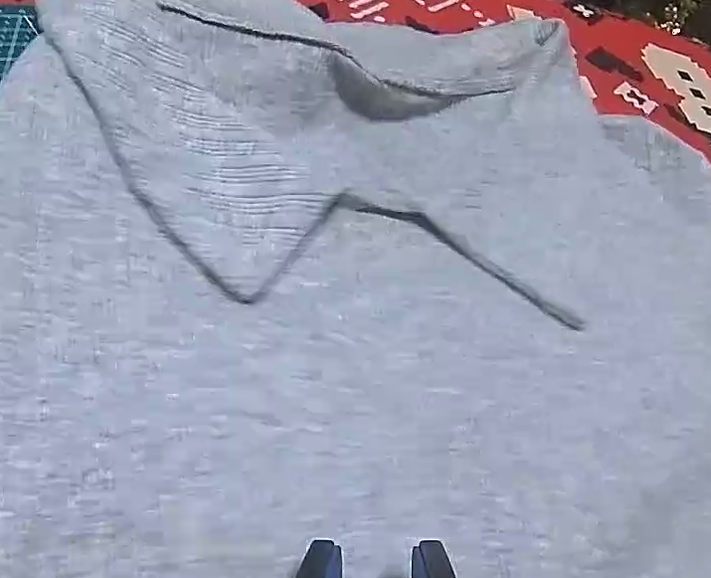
- What's the camera depth reading for pixel 294,490?
A: 183 mm B: 96 mm
- A
- From the camera, how far is pixel 559,338?
A: 245 mm B: 476 mm C: 924 mm
- A
- Report the depth value at pixel 413,35.
A: 973 mm B: 672 mm C: 465 mm D: 321 mm
- D
